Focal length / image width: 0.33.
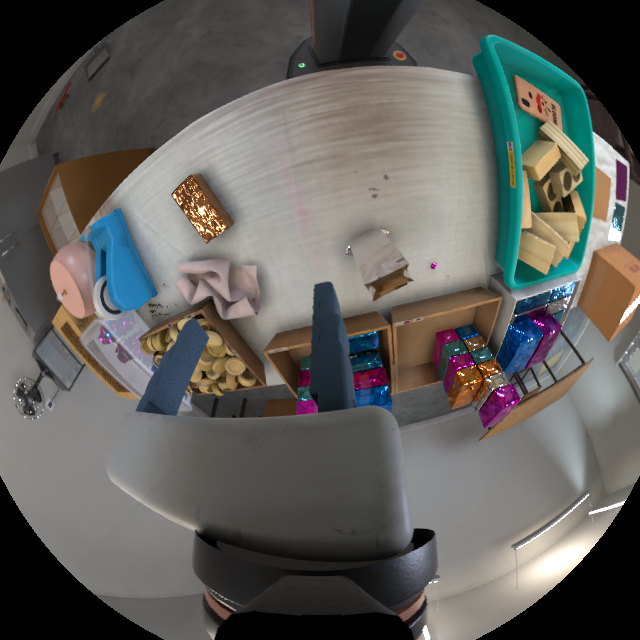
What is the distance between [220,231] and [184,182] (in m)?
0.099

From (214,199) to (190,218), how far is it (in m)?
0.047

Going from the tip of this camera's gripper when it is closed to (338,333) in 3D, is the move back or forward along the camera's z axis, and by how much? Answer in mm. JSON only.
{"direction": "back", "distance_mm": 44}

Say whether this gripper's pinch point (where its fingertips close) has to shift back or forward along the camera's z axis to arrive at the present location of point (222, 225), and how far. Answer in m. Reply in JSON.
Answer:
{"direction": "forward", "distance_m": 0.135}

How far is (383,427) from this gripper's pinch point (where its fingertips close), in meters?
0.100

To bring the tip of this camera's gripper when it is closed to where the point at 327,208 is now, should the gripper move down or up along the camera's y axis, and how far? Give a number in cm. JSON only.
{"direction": "up", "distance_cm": 15.2}

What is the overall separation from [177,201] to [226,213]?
84mm

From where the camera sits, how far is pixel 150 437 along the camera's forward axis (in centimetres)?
5.7

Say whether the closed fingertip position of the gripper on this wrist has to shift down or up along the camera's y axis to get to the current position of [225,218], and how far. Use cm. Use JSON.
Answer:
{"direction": "up", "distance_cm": 13.7}

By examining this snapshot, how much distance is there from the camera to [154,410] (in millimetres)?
92

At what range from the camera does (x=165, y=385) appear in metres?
0.103

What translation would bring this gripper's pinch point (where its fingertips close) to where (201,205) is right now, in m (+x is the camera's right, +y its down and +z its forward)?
(-0.171, -0.153, 0.111)

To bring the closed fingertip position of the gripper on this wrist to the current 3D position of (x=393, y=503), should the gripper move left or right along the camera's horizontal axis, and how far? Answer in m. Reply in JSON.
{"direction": "right", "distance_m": 0.017}

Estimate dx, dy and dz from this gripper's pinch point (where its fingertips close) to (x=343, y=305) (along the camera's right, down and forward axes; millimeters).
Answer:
(46, -14, 269)

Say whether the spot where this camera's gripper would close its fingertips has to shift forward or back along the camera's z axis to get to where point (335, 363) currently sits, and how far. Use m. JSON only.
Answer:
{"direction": "back", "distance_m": 0.058}

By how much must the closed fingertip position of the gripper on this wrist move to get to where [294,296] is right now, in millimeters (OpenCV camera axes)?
(-46, -30, 256)

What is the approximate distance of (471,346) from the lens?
38.5cm

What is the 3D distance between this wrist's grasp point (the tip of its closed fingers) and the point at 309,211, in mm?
217

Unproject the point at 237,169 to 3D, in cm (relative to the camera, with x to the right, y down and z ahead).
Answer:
(-12.1, -22.1, 24.4)

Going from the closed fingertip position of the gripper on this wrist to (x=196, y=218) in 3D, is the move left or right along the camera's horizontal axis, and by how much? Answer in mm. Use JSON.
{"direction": "left", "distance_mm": 184}
